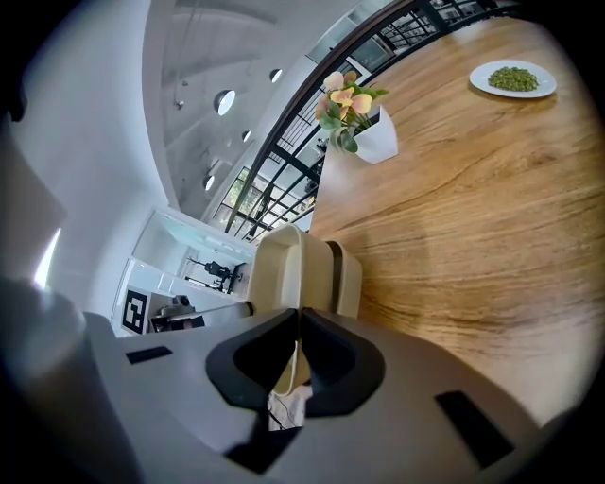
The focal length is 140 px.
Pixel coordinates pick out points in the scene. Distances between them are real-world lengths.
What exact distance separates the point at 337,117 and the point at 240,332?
24.6cm

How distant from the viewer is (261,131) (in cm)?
504.8

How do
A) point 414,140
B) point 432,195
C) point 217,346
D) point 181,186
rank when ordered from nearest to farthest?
point 217,346, point 432,195, point 414,140, point 181,186

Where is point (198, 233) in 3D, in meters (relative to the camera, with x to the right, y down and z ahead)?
(-2.041, -0.060, 2.472)

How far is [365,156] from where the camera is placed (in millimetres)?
209

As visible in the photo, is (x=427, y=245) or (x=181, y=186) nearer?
(x=427, y=245)

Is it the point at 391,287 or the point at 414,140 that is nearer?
the point at 391,287

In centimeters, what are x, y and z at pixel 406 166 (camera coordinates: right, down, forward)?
(15.2, -10.3, 17.0)

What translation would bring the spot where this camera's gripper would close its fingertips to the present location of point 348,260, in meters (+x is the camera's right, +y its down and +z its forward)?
(0.055, -0.028, 0.039)

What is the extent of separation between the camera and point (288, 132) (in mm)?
5184

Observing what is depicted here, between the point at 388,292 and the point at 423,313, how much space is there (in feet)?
0.135

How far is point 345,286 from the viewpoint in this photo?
13.8cm

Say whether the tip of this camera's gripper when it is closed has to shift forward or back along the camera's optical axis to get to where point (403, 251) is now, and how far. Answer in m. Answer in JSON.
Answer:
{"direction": "forward", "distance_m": 0.031}

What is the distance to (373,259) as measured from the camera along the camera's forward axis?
16.5 cm

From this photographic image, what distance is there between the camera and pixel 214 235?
2427mm

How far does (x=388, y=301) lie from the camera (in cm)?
13.0

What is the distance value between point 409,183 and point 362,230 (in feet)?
0.301

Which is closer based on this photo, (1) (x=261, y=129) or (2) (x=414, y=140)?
(2) (x=414, y=140)

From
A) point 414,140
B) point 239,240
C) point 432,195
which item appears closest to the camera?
point 432,195

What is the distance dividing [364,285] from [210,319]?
190 millimetres

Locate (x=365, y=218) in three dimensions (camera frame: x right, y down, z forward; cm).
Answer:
(9.4, -2.7, 20.2)

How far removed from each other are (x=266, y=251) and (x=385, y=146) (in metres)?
0.234

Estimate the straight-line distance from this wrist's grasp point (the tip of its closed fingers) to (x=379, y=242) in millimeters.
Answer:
130

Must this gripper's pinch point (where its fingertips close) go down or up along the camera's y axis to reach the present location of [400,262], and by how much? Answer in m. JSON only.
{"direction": "up", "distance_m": 0.026}

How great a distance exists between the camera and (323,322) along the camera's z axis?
8.5 cm

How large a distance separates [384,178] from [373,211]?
0.061 meters

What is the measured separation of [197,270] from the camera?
3608 millimetres
